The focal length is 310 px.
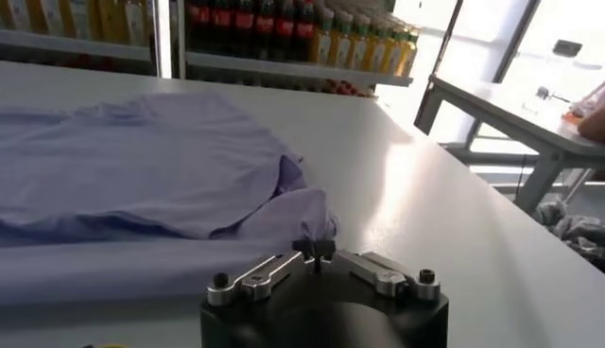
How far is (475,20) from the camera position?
6.315 ft

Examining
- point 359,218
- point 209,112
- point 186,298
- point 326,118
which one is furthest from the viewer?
point 326,118

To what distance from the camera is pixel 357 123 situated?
0.55 meters

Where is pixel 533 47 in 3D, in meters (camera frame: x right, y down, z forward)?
(1.582, -0.885, 2.128)

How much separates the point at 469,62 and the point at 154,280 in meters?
2.39

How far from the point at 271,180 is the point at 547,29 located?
2632 millimetres

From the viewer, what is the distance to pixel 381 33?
116.5 centimetres

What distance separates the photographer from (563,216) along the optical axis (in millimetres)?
1302

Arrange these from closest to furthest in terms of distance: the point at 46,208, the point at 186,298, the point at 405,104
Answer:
the point at 186,298
the point at 46,208
the point at 405,104

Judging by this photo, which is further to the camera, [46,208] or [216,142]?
[216,142]

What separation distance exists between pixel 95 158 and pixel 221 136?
13.8cm

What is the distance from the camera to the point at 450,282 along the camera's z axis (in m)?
0.27

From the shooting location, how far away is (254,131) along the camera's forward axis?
1.377 ft

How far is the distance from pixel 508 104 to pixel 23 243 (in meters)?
1.11

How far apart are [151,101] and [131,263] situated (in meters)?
0.32

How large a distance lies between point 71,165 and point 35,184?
35mm

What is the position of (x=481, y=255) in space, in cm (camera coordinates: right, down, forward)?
(17.3, 7.9, 30.2)

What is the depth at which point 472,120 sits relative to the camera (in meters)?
2.36

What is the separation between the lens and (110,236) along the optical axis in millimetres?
227

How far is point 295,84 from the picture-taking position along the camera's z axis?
56.26 inches

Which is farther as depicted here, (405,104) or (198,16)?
(405,104)

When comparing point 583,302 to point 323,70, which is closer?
point 583,302

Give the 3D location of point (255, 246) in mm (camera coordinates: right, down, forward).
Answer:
(-38, 54, 236)
